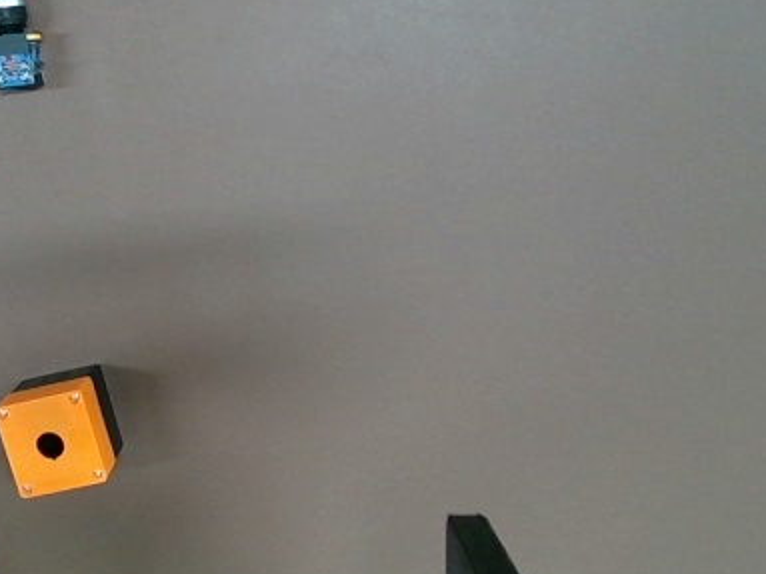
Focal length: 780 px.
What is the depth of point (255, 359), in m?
0.65
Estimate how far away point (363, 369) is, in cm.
64.3
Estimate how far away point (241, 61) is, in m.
0.60
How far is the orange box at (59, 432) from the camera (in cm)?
60.2
